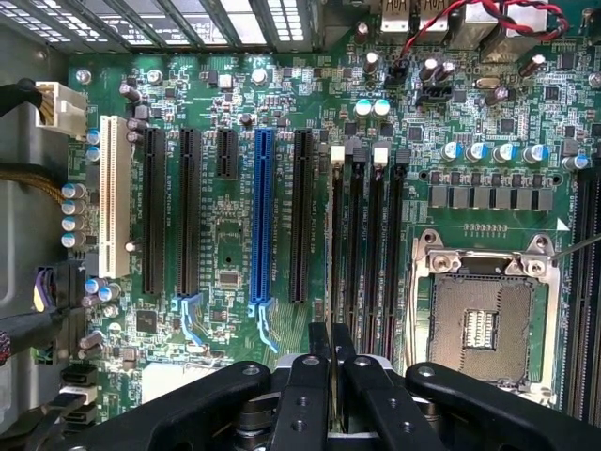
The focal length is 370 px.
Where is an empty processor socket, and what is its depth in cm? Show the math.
Location: (484, 320)
Edge pixels: (432, 324), (528, 331)
Size in the image = sqrt((528 - 432)**2 + (331 - 324)**2) = 96 px
Actual size ~ 4.9 cm
Depth = focal length * actual size / size in the image = 370 * 4.9 / 96 = 18.9 cm
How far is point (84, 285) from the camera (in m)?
0.210
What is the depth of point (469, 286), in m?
0.192
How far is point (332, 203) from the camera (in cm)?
19.6
